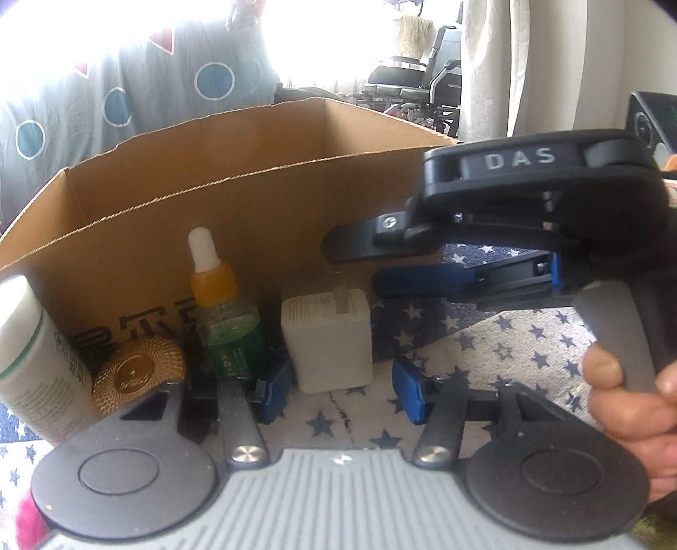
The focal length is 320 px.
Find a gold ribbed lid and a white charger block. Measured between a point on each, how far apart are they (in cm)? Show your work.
Gold ribbed lid: at (135, 372), depth ≈ 13.1 cm
White charger block: at (328, 342), depth ≈ 15.1 cm
Gap across the image ≈ 9.9 cm
Depth gap = 15.1 - 13.1 = 2.0 cm
Straight-line distance = √(gap across the image² + depth gap²) = √(9.9² + 2.0²) = 10.1 cm
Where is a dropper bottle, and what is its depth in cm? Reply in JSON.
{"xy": [224, 313], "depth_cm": 13.8}
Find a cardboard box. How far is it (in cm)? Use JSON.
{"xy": [263, 177], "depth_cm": 13.5}
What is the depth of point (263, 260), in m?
0.164
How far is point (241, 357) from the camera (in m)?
0.143
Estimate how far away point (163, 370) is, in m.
0.133
